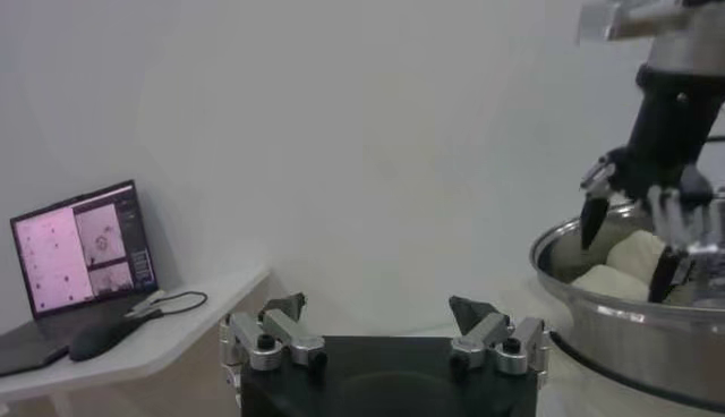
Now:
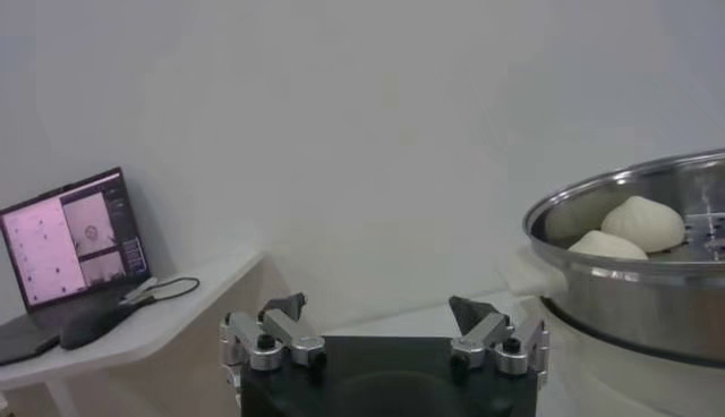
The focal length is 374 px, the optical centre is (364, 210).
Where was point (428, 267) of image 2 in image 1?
[433, 289]
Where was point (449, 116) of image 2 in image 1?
[457, 141]
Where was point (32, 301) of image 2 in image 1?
[39, 309]
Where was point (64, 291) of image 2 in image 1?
[71, 300]
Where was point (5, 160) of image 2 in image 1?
[21, 169]
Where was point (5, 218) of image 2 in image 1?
[17, 225]
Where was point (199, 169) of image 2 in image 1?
[210, 184]
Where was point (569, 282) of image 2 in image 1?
[574, 317]
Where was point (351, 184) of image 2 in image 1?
[359, 204]
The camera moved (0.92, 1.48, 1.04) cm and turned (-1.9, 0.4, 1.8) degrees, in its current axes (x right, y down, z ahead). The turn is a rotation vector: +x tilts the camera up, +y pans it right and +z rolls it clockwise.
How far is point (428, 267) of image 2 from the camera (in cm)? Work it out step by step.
In image 1: (433, 289)
Lens distortion: small
Without the rotation = (433, 289) rotated by (1.9, -0.4, -1.8) degrees = (432, 274)
Disparity in y = 274 − 267 = 7 px, too small to triangulate
Estimated depth ≈ 73.6 cm
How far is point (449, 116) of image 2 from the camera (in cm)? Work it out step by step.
In image 1: (457, 141)
Lens distortion: small
Without the rotation = (457, 141) rotated by (1.9, -0.4, -1.8) degrees = (452, 125)
Disparity in y = 125 − 116 = 9 px, too small to triangulate
Estimated depth ≈ 66.7 cm
